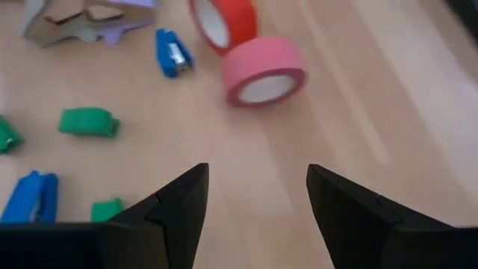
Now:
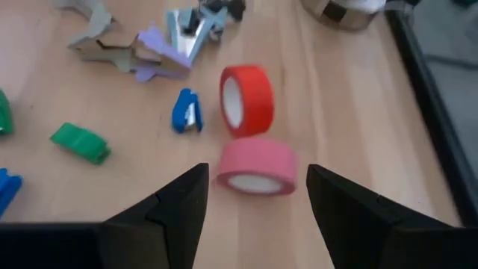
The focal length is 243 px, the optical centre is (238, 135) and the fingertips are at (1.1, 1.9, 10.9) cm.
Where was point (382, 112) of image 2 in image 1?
out of view
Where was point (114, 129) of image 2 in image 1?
[111, 99]
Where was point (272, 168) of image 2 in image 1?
[277, 64]
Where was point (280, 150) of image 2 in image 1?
[278, 43]
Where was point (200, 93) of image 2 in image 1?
[175, 30]
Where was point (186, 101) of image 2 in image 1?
[164, 41]
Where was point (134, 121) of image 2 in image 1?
[126, 84]
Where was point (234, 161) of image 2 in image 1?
[235, 73]
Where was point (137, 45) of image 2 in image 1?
[88, 5]
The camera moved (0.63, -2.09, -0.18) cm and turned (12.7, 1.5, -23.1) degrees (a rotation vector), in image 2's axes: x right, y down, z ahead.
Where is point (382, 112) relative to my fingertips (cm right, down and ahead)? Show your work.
Match in image 1: out of view, so can't triangulate
Estimated depth ≈ 29.5 cm
Right of the camera ≈ 17.7 cm
Down from the camera ≈ -2.8 cm
From the fingertips = (right, down, depth) - fingertips = (17.7, -2.8, 29.5) - (1.1, 1.9, 10.9) = (16.6, -4.7, 18.6) cm
Between the fingers? no
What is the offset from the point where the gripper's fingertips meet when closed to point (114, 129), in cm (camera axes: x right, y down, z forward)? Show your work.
Match in image 1: (111, 99)
Lens distortion: small
Without the rotation = (111, 99) rotated by (-12.7, -1.5, 23.1) degrees = (120, 104)
Parallax in y = 104 - 129 = -25 px
Pixels from centre = 104 - 135 = -31 px
Depth = (focal length * move down - pixels from centre * move ahead) / parallax = (243 * (-2.09) - (-31) * (-0.18)) / (-25) = (-507.87 - 5.58) / (-25) = -513.45 / (-25) = 20.5 cm
Right of the camera = (x - centre x) * depth / focal length = (114 - 238) * 20.5 / 243 = -10.5 cm
Down from the camera = (y - centre y) * depth / focal length = (129 - 135) * 20.5 / 243 = -0.5 cm
From the fingertips = (right, down, depth) - fingertips = (-10.5, -0.5, 20.5) - (1.1, 1.9, 10.9) = (-11.6, -2.4, 9.6) cm
Between the fingers? no
